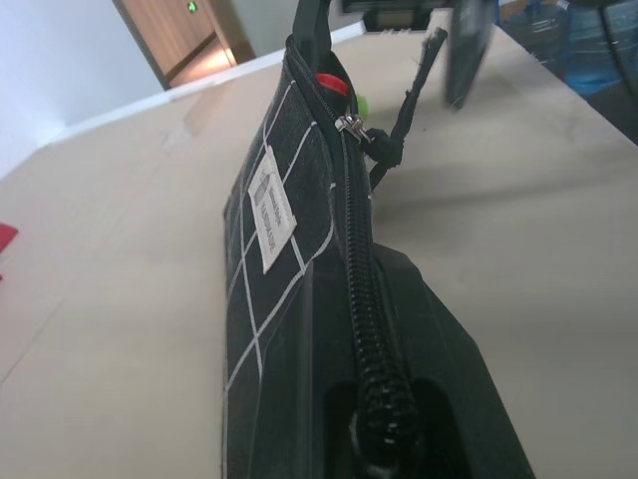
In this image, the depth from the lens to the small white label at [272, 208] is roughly 161 millimetres.
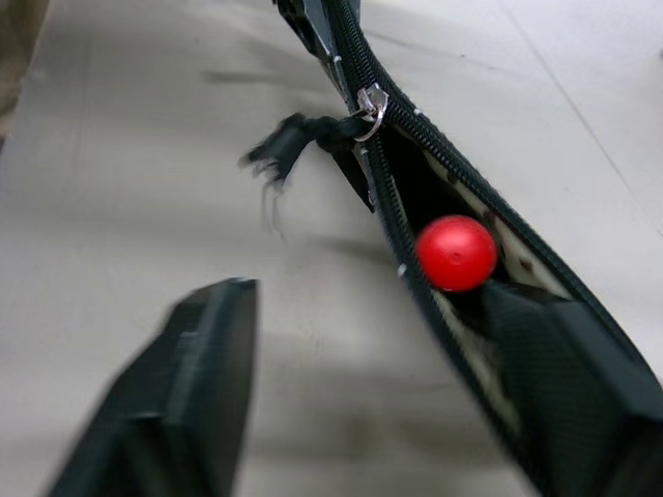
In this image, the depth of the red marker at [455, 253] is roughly 125 millimetres.
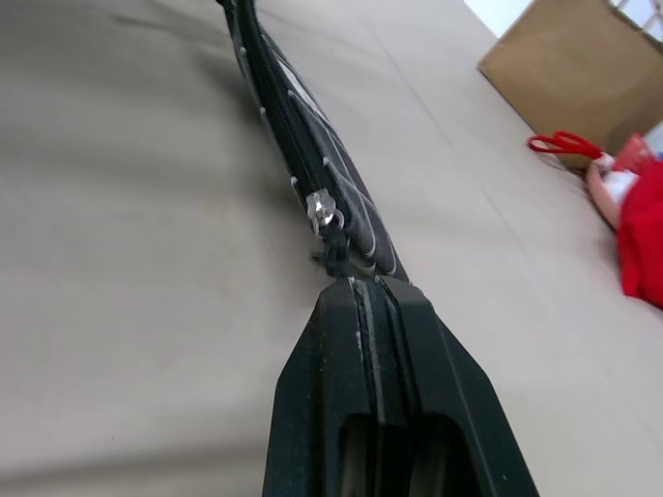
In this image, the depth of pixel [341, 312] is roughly 72 millimetres.
